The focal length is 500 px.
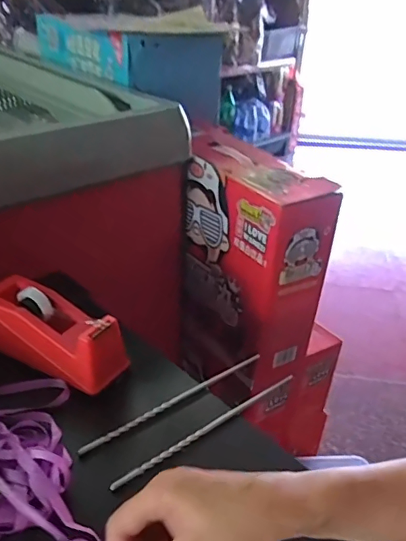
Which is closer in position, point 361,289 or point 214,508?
point 214,508

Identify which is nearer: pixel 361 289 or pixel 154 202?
pixel 154 202

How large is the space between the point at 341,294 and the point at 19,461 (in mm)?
2008

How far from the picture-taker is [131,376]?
51.3cm

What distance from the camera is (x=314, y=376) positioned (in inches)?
34.93

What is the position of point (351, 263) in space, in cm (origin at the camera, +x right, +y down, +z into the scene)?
(71.0, -0.9, 248.4)

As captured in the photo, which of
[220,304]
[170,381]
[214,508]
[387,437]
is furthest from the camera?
[387,437]

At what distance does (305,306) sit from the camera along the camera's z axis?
2.421ft

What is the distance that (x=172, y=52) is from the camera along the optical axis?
897 mm

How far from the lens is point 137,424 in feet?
1.469

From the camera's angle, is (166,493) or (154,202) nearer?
(166,493)

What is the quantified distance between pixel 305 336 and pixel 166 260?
27.3cm

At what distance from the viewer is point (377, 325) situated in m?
2.019

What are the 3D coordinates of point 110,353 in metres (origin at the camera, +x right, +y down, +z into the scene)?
(-0.089, 0.083, 0.484)

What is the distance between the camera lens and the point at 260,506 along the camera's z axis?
0.275 meters

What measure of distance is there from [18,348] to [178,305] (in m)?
0.441

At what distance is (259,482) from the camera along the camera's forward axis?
0.286m

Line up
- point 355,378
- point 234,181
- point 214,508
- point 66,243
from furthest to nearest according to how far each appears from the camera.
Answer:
point 355,378, point 66,243, point 234,181, point 214,508

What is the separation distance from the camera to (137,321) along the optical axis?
0.948m

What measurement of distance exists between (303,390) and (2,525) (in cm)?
64.0

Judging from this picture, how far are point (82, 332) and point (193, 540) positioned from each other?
246mm

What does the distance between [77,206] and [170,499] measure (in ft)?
2.100

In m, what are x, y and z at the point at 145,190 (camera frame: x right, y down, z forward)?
(-0.087, -0.112, 0.820)
